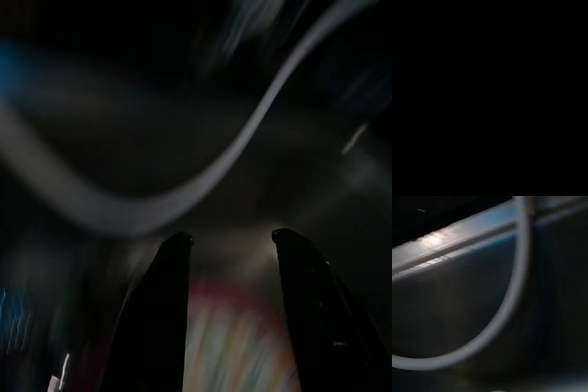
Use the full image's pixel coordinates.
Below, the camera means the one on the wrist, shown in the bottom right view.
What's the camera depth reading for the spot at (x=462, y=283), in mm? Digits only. 357
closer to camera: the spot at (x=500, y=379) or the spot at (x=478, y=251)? spot at (x=478, y=251)
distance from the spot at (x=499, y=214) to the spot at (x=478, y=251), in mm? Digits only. 36
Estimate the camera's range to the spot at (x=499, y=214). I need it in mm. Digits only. 334
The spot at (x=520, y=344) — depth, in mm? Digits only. 385
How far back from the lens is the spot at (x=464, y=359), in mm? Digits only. 398
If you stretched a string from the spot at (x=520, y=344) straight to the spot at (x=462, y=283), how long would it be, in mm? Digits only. 80
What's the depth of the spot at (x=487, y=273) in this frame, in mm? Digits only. 351
